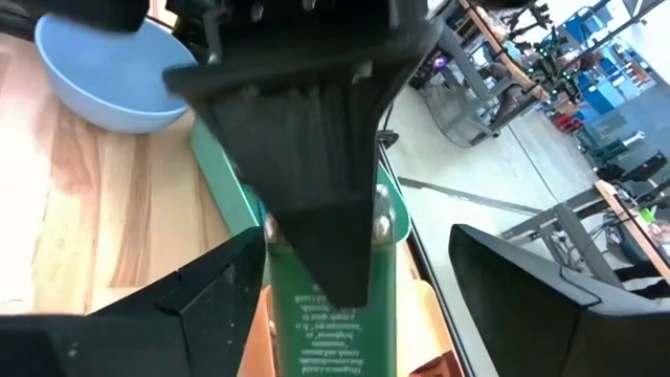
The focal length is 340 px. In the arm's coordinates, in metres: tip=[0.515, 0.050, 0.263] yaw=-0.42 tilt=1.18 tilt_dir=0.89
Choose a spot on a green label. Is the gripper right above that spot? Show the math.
Green label: at (325, 313)
Going straight down, the gripper lands at: (366, 243)
Error right in the image ≈ -0.002 m
Error up in the image ≈ -0.015 m
Image right, in the arm's axes = (cos(yaw), sin(yaw)) = (cos(-0.42), sin(-0.42)) = (0.913, -0.408)
Image up, in the arm's axes = (-sin(yaw), cos(yaw)) = (0.408, 0.913)
Move = error right × image right + error up × image up = -0.002 × (0.913, -0.408) + (-0.015) × (0.408, 0.913) = (-0.008, -0.013) m
New position = tip + move = (0.515, 0.050) + (-0.008, -0.013) = (0.507, 0.037) m
Length of the move = √((-0.008)² + (-0.013)²) = 0.015 m
Lined up (within 0.02 m)? 0.015 < 0.02, so yes
